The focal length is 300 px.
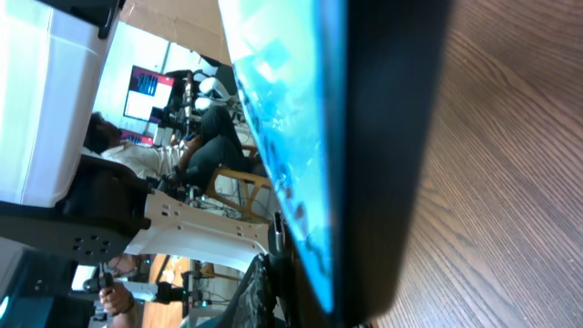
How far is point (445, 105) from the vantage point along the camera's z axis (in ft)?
1.382

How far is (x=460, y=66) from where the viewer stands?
415 millimetres

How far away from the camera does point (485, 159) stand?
35.9cm

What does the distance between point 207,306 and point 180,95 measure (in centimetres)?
212.6

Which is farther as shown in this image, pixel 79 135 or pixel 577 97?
pixel 577 97

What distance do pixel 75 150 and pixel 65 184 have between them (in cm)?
3.7

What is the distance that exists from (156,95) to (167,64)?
95.3cm

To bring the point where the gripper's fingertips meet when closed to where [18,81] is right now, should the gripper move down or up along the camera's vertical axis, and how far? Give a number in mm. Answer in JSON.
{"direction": "up", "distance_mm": 89}

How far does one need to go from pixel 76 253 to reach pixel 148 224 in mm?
72

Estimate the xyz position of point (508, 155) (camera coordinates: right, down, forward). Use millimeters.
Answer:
(253, -9, 337)

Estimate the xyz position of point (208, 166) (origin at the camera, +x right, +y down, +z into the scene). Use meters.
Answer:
(-0.499, 0.021, 1.831)

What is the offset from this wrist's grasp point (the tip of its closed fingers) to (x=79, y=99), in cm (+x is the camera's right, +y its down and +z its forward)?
(-15.4, -8.1, 12.1)

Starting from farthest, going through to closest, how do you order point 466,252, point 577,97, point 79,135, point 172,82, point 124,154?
point 172,82 → point 124,154 → point 466,252 → point 577,97 → point 79,135

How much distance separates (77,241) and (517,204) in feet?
1.510

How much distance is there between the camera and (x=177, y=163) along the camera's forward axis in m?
1.846

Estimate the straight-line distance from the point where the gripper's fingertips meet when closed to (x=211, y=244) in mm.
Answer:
313

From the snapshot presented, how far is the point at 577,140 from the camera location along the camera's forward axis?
28.8 cm

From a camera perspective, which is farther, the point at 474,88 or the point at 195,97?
the point at 195,97

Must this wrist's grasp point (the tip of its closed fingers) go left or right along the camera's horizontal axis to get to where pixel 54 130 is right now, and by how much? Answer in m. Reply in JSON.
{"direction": "left", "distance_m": 0.179}

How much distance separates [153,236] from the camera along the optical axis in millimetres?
333

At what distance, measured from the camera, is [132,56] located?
3.208 metres

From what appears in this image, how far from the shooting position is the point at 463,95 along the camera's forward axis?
1.316ft

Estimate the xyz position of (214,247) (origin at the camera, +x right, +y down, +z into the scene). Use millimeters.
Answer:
(-97, 110, 386)

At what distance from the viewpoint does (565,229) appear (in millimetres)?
281

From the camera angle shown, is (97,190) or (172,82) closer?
(97,190)

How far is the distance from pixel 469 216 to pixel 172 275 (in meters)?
1.585

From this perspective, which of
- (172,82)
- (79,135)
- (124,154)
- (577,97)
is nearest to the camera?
(79,135)
